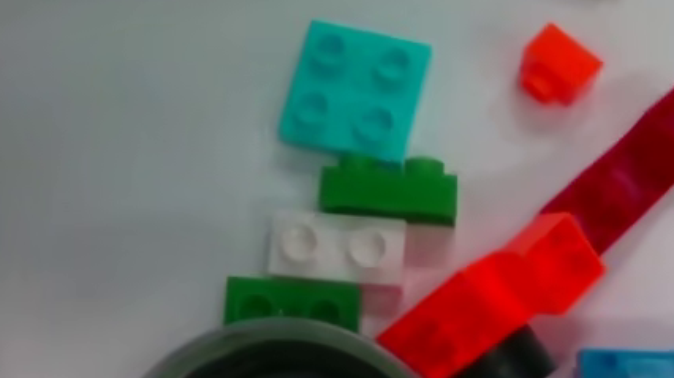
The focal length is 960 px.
Which has the shorter real-world length, the teal block at (356, 84) or the small red block at (560, 68)?
A. the small red block
B. the teal block
-> A
For the small red block at (560, 68) to end up at the teal block at (356, 84), does it shift right or left?
A. left
B. right
-> A
Seen from the wrist camera, is moving the small red block at (560, 68) toward the white block at (329, 247) a move to the right or to the left?
A. right
B. left
-> B
Check this for me: is the white block at (329, 247) wider than 2.9 centimeters?
A. No
B. Yes
-> A
Which way, up or down in the image, would the white block at (329, 247) have to slide to end up at the small red block at (560, 68)?
A. up
B. down
-> A
From what you can see on screen, is the white block at (329, 247) up or down from the teal block at (356, 84)?
A. down
B. up
-> A
